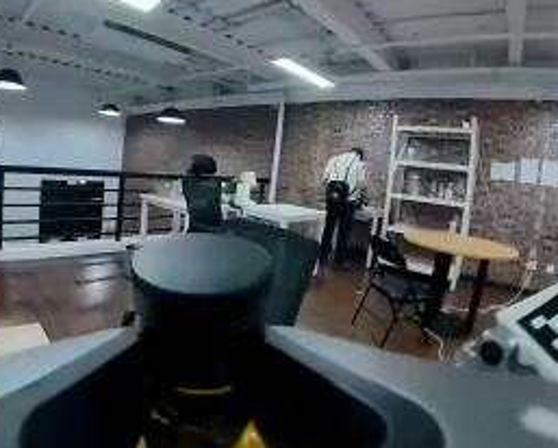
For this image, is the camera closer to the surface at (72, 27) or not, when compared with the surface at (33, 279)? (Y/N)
N
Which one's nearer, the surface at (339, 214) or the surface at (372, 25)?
Going with the surface at (372, 25).
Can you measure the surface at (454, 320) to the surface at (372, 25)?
They're about 10.2 ft apart.
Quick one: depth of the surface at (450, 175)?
Depth: 13.4 ft.
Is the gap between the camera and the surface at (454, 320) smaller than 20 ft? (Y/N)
Y
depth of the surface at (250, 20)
It's 11.3 ft away.
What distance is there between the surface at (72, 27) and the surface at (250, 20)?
Approximately 8.2 ft.
